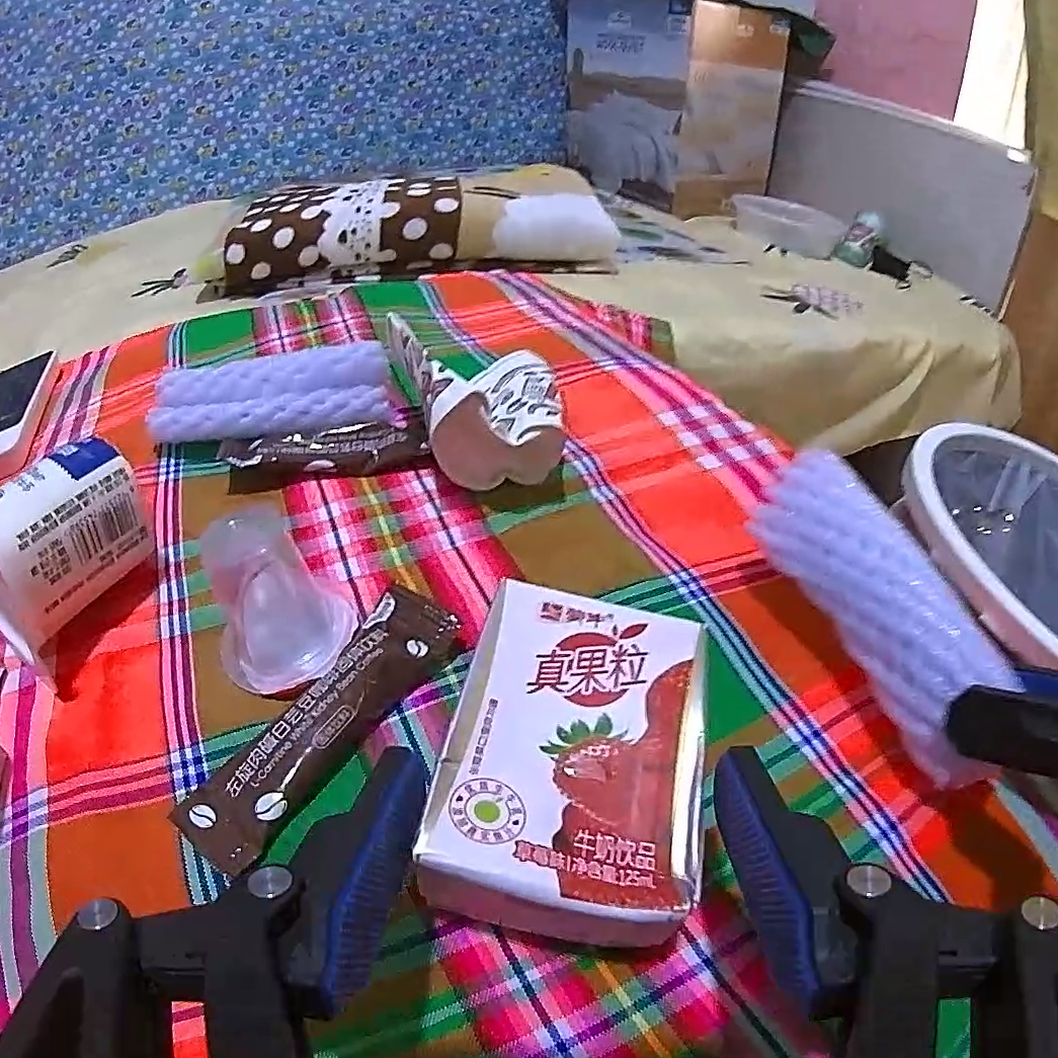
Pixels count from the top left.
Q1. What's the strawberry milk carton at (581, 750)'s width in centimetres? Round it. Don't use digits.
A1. five centimetres

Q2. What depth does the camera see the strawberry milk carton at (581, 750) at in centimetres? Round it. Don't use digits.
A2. twelve centimetres

